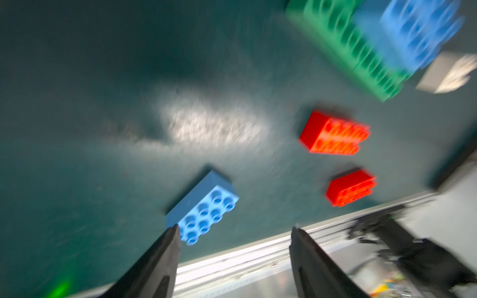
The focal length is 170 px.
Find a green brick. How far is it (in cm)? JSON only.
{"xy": [322, 18], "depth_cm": 9.6}
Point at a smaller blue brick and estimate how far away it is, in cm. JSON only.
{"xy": [211, 200], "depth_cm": 14.0}
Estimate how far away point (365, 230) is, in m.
0.394
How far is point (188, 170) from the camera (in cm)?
14.1
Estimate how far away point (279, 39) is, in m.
0.112
